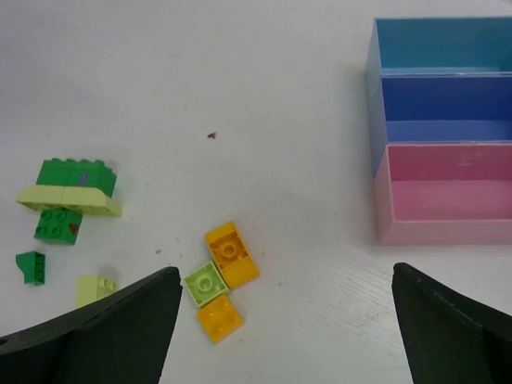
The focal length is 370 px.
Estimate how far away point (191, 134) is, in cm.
41.6
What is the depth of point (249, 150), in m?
0.407
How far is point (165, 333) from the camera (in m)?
0.132
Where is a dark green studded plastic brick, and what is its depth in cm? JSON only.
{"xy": [58, 226], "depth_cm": 36.4}
